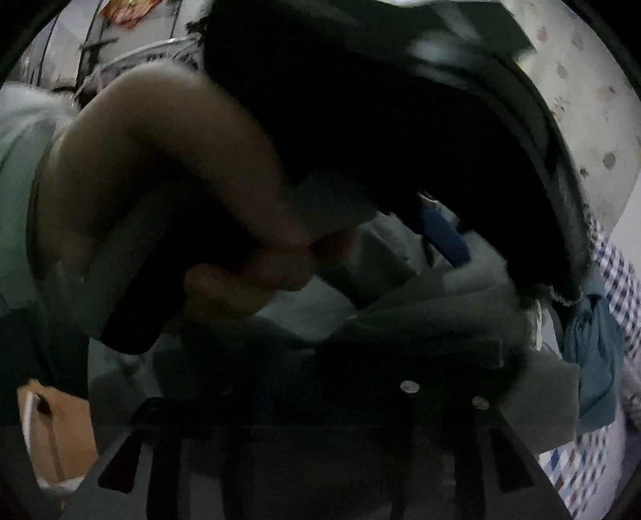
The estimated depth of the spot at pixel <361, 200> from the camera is 2.9in.
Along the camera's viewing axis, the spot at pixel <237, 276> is 3.0in out.
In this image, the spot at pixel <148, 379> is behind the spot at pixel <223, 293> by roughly 1.7in.
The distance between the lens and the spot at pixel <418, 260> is 8.2in.
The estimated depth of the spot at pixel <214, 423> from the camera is 2.4in.
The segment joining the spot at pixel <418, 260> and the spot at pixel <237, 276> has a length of 6.9in.
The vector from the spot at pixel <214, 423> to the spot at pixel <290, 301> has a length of 4.3in.
